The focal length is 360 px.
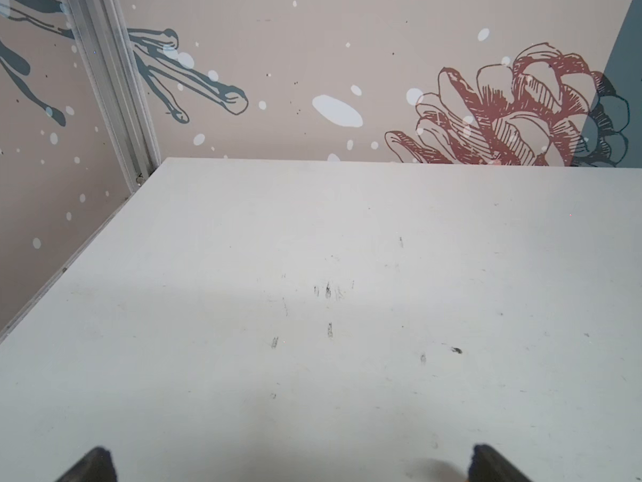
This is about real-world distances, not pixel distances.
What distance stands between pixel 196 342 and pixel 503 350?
0.206 m

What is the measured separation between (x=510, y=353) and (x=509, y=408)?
39 mm

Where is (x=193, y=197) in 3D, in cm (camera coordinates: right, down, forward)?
(-14.4, -4.6, 39.2)

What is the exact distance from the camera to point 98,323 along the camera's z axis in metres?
0.253

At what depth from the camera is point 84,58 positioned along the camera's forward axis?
39.8 centimetres

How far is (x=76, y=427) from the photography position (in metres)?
0.195

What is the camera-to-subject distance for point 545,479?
18.5 centimetres

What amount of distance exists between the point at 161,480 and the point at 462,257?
0.874ft

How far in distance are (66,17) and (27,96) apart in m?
0.103

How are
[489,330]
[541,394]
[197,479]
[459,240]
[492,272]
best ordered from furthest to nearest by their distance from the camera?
[459,240] → [492,272] → [489,330] → [541,394] → [197,479]

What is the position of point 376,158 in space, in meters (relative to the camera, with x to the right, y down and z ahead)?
(0.069, -0.099, 0.483)

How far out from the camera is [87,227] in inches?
16.12

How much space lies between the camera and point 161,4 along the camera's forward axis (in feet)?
1.315

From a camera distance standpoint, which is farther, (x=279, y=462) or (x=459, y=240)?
(x=459, y=240)

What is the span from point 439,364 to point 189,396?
15.8cm

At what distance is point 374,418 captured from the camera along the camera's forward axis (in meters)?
0.206

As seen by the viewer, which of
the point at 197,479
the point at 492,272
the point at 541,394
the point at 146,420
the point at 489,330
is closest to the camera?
the point at 197,479

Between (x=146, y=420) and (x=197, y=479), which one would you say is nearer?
(x=197, y=479)

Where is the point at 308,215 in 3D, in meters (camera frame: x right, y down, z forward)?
(-0.014, -0.023, 0.365)

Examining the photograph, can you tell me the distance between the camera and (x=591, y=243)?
1.083 feet

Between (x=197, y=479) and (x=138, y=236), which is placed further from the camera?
(x=138, y=236)

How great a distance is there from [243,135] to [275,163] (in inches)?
2.70

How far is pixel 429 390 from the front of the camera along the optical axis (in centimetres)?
22.1
